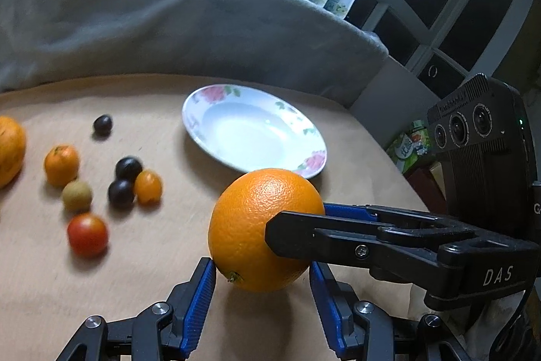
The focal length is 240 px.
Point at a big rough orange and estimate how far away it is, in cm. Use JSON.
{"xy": [240, 254], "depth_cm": 10.2}
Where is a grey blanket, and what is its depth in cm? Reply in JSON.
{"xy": [153, 12], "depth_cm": 19.3}
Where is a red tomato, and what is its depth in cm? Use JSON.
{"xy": [86, 231], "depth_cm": 12.4}
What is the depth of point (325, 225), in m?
0.09
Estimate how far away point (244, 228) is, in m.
0.10
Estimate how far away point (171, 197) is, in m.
0.20
